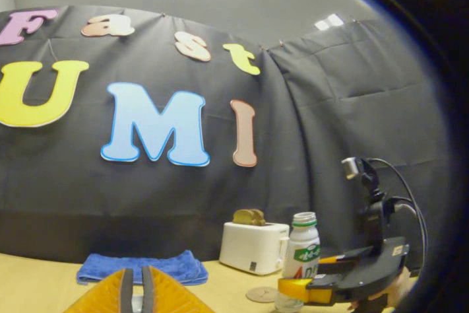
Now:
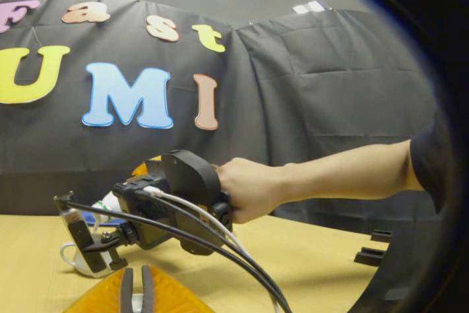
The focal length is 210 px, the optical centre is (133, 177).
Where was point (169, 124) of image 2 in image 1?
[204, 161]
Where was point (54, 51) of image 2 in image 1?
[70, 67]
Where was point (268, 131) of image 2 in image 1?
[309, 167]
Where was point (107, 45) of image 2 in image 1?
[132, 63]
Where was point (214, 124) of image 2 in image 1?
[253, 160]
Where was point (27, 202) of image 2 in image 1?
[30, 245]
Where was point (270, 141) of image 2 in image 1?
[312, 178]
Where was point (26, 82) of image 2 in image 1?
[36, 102]
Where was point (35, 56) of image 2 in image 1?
[49, 72]
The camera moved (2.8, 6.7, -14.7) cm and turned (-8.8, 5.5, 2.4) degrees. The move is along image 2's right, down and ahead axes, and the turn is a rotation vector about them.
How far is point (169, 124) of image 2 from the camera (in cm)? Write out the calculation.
Same point in image 1: (204, 161)
Lens distortion: too large to triangulate
Estimated depth ≈ 88.0 cm
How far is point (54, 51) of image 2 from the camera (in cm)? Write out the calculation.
Same point in image 1: (70, 67)
Lens distortion: too large to triangulate
Estimated depth ≈ 73.8 cm
